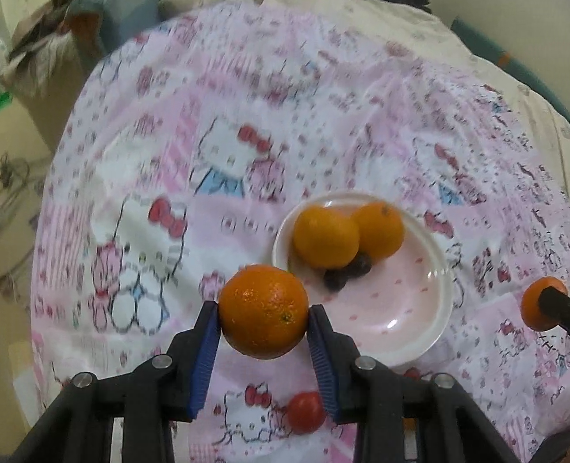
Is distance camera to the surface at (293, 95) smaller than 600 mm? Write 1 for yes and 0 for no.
1

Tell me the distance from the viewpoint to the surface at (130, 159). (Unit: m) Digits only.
0.269

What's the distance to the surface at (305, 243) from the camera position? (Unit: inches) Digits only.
9.7

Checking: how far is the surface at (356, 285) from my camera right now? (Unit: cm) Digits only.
26.9

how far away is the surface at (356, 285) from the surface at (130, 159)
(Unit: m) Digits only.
0.285

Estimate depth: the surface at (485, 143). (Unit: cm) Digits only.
46.3

